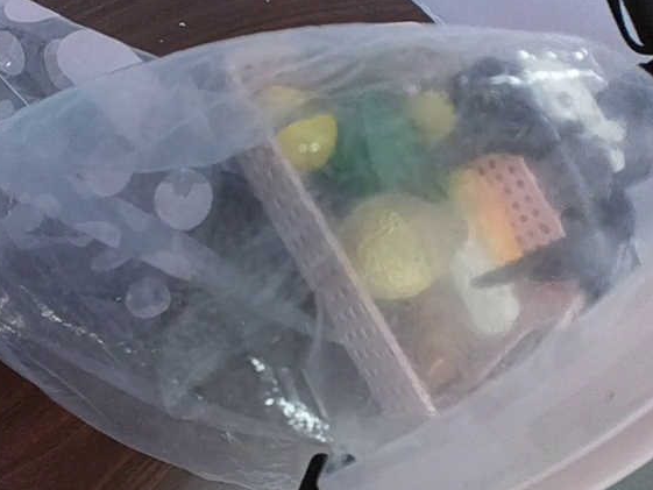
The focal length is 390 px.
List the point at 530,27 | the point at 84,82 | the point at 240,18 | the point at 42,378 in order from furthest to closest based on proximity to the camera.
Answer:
the point at 530,27 → the point at 240,18 → the point at 84,82 → the point at 42,378

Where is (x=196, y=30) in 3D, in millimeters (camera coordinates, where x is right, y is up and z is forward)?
(-127, 211, 332)

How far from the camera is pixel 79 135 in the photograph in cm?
26.4

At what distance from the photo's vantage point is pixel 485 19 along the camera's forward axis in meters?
0.48

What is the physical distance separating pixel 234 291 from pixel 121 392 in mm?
109

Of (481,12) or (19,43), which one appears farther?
(481,12)

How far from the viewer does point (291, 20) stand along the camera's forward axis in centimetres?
37.9

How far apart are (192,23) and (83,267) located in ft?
0.84

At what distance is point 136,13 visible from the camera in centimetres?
31.5

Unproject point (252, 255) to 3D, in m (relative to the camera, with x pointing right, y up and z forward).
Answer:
(-0.055, -0.008, 0.287)

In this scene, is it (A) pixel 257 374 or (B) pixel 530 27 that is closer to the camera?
(A) pixel 257 374

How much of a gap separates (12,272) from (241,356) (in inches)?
7.30

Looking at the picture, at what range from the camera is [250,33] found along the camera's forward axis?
1.158 ft

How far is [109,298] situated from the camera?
0.24 meters

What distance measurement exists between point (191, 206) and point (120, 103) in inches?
4.54

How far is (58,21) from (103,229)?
0.23m

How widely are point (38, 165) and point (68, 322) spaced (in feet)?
0.42

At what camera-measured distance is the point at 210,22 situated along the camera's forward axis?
0.34m

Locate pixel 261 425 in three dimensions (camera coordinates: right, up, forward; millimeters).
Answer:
(-46, -125, 251)

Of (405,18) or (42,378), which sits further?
(405,18)

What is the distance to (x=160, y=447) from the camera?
22.2 cm

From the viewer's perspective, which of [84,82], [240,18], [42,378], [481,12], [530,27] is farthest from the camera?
[481,12]

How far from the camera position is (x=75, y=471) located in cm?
19.0
